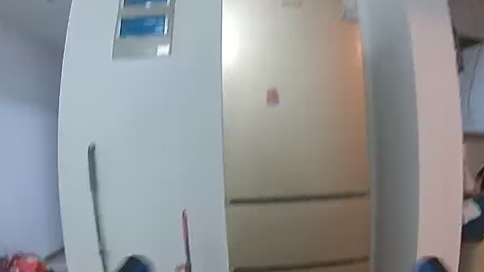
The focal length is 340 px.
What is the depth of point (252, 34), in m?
1.141
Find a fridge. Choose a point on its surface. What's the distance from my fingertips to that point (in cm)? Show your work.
Where the fingertips would meet: pixel (283, 251), depth ~ 13.1 cm
Fridge: pixel (294, 104), depth ~ 116.5 cm
Ahead = object depth - fingertip depth = 116.5 - 13.1 = 103.4 cm
Right of the fingertips ~ 3.8 cm
Down from the fingertips ~ -24.2 cm
Straight-line distance = sqrt(ahead**2 + right**2 + down**2) = sqrt(103.4**2 + 3.8**2 + (-24.2)**2) = 106.3 cm
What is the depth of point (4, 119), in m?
2.305
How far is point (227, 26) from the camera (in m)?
1.128
